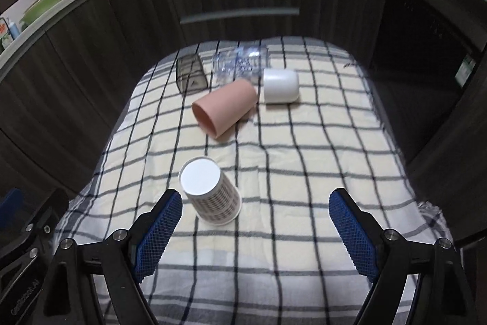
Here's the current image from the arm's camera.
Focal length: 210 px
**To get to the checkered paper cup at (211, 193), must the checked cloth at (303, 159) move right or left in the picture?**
Left

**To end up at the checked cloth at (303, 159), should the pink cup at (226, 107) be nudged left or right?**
Right

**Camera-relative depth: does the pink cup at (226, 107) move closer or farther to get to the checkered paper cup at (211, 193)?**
Closer

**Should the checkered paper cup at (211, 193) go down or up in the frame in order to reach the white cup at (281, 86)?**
Up

